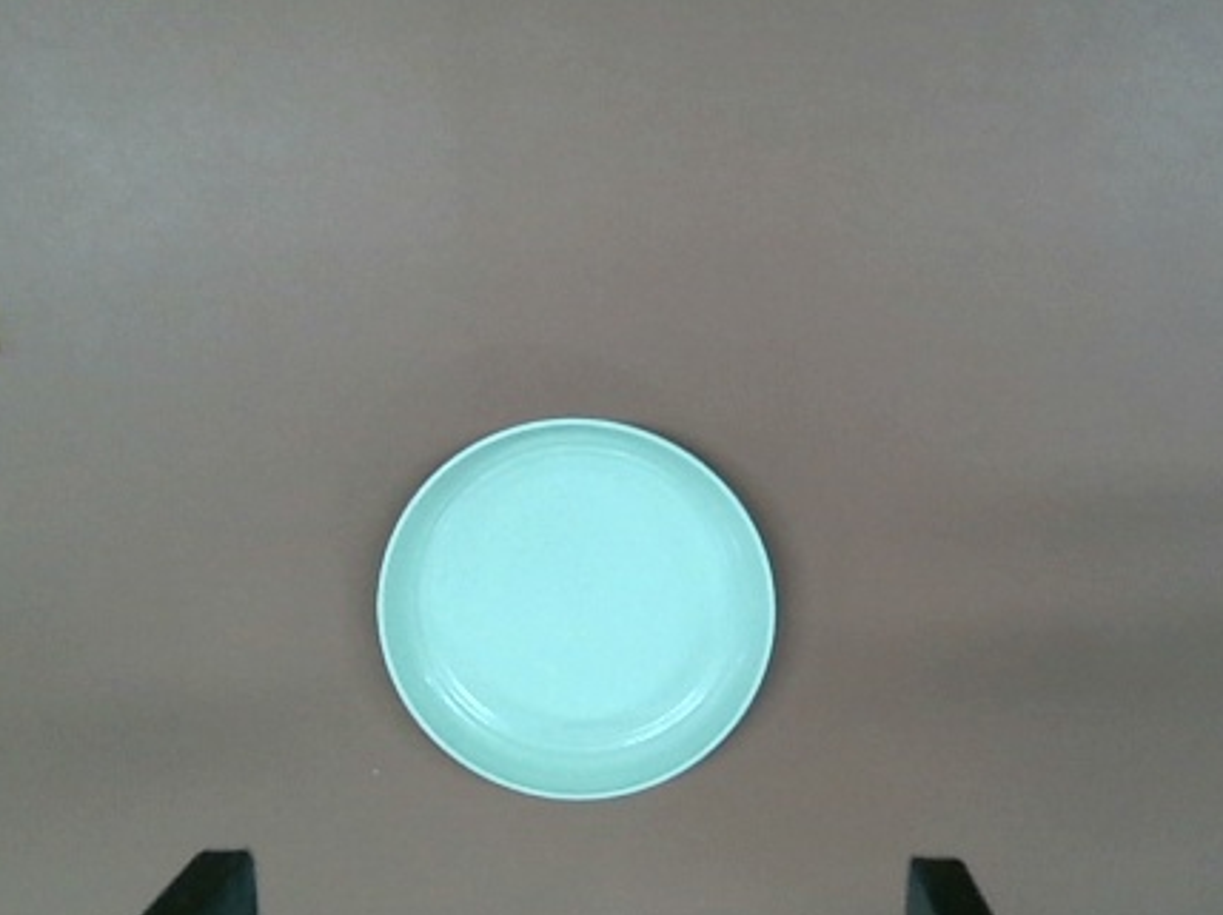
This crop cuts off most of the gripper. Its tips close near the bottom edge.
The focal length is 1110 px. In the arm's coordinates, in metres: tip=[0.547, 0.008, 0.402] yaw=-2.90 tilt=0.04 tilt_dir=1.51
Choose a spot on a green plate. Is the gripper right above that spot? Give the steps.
Green plate: pixel (577, 614)
Spot straight below the gripper: (646, 477)
Error right in the image ~ -0.036 m
Error up in the image ~ -0.072 m
Image right, in the arm's axes = (cos(yaw), sin(yaw)) = (cos(-2.90), sin(-2.90)) = (-0.971, -0.239)
Image up, in the arm's axes = (-sin(yaw), cos(yaw)) = (0.239, -0.971)
Move = error right * image right + error up * image up = -0.036 * (-0.971, -0.239) + (-0.072) * (0.239, -0.971) = (0.018, 0.079) m
Target = tip + move = (0.547, 0.008) + (0.018, 0.079) = (0.565, 0.087) m
Distance to move = sqrt(0.018**2 + 0.079**2) = 0.081 m
Lined up (within 0.02 m)? 0.081 >= 0.02, so no
